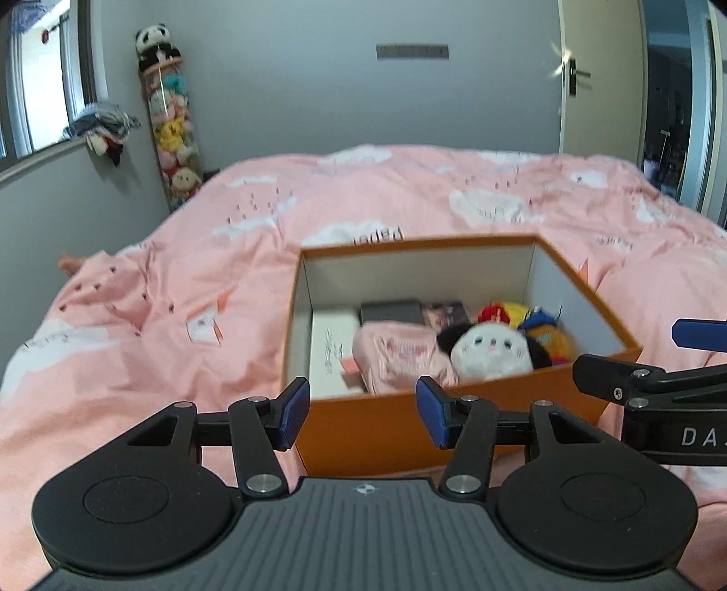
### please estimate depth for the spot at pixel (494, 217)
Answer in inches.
Approx. 26.0 in

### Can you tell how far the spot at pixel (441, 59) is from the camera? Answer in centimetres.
Approx. 157.5 cm

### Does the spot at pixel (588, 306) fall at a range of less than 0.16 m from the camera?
No

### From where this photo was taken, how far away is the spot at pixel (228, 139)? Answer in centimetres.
Approx. 182.2 cm

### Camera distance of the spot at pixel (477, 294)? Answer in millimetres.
Approx. 429 mm

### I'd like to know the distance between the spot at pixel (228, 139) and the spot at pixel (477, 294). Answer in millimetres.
Approx. 1990 mm

